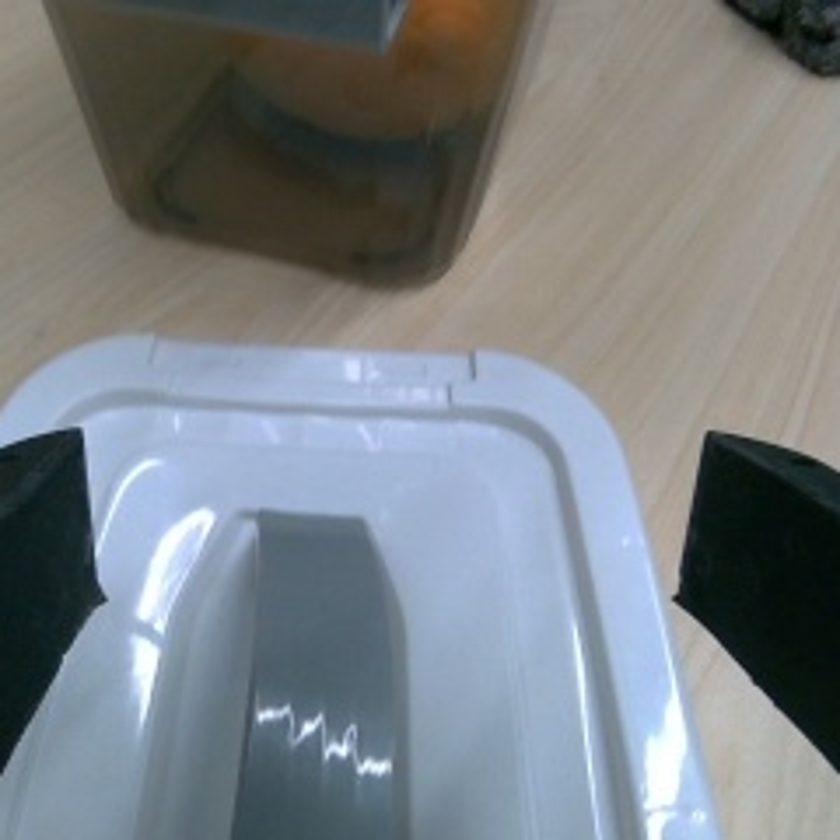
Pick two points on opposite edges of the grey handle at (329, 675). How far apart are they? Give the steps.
True span ~ 2.7 cm
Opposite edges: (250, 675), (404, 675)
Apparent span = 404 - 250 = 154 px
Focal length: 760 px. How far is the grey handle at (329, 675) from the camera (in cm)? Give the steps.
Distance from the camera = focal length * true span / apparent span = 760 * 2.7 / 154 = 13.3 cm
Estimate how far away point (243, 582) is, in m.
0.186
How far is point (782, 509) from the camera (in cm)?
8.3
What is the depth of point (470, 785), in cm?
14.9
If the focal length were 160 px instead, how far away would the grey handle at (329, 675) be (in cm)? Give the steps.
Distance from the camera = focal length * true span / apparent span = 160 * 2.7 / 154 = 2.8 cm
